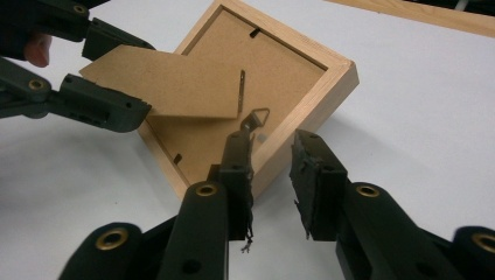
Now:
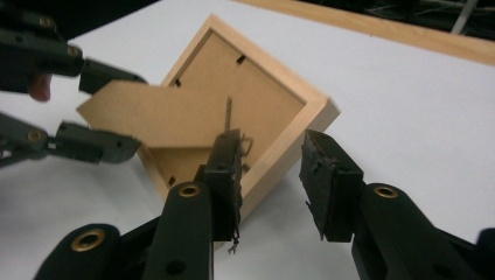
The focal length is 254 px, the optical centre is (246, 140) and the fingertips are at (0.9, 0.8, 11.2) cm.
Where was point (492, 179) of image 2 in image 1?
out of view
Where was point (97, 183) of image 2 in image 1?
[97, 157]
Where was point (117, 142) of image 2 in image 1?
[126, 103]
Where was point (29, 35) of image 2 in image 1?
out of view
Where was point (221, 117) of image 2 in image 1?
[234, 88]
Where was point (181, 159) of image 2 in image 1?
[189, 134]
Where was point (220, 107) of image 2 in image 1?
[233, 79]
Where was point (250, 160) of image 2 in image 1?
[267, 130]
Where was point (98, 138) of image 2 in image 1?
[106, 96]
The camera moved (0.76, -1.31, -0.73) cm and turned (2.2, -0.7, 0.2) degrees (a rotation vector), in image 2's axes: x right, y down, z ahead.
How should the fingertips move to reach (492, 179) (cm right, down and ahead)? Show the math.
In image 1: out of view, so can't triangulate
Estimated depth ≈ 18.3 cm
Right of the camera = (x - centre x) * depth / focal length = (492 - 246) * 18.3 / 254 = 17.7 cm
Down from the camera = (y - centre y) * depth / focal length = (179 - 140) * 18.3 / 254 = 2.8 cm
From the fingertips = (right, down, depth) - fingertips = (17.7, 2.8, 18.3) - (0.9, 0.8, 11.2) = (16.8, 2.0, 7.1) cm
Between the fingers? no
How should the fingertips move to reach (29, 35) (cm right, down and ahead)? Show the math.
In image 1: out of view, so can't triangulate
Estimated depth ≈ 13.9 cm
Right of the camera = (x - centre x) * depth / focal length = (29 - 246) * 13.9 / 254 = -11.9 cm
Down from the camera = (y - centre y) * depth / focal length = (35 - 140) * 13.9 / 254 = -5.7 cm
From the fingertips = (right, down, depth) - fingertips = (-11.9, -5.7, 13.9) - (0.9, 0.8, 11.2) = (-12.8, -6.5, 2.7) cm
Between the fingers? no
